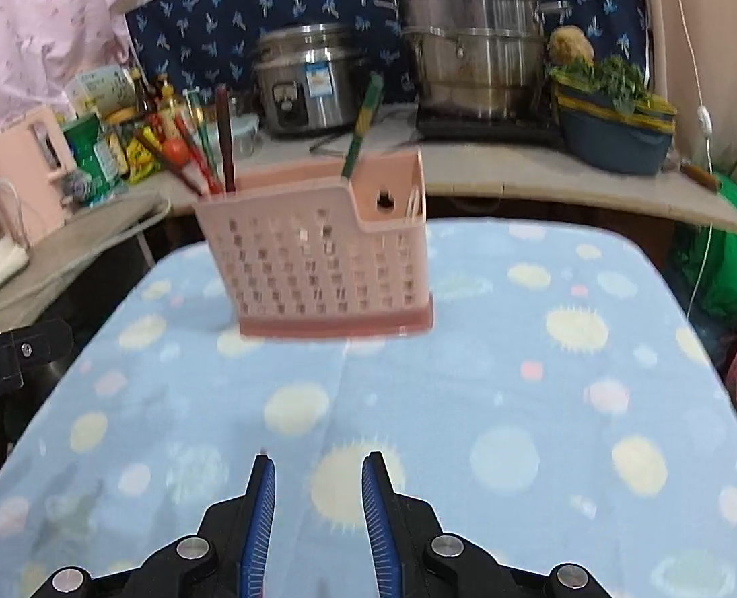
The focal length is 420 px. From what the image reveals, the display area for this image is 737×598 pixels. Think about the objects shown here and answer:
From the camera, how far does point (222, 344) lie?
1.277ft

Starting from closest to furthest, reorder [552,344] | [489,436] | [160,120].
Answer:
[489,436]
[552,344]
[160,120]

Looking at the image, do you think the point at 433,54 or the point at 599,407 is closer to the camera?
the point at 599,407

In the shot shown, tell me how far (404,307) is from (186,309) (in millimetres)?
258

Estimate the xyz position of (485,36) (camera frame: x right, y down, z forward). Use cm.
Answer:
(21.5, -46.6, 60.8)

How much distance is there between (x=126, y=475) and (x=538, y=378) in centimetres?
33.7

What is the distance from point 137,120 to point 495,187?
89.0 centimetres

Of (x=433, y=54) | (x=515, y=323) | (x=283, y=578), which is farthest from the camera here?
(x=433, y=54)

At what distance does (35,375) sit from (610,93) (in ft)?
3.34

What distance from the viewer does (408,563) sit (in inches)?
2.76

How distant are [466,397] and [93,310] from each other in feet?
2.28

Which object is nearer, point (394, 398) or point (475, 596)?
point (475, 596)

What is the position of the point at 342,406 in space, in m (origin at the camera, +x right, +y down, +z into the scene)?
(-0.019, 0.081, 0.308)

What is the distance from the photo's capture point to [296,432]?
0.29m

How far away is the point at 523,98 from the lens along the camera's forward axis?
0.70 metres

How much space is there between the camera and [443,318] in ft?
1.24

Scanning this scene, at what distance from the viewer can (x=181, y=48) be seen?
1015mm

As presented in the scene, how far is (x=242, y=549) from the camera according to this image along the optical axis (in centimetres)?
7.1

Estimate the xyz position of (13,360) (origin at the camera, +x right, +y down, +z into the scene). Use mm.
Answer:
(-113, 15, 97)

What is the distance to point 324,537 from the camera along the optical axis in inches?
8.73

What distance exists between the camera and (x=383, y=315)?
361 mm

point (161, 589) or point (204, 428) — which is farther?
point (204, 428)

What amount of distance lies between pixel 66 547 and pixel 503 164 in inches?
29.42
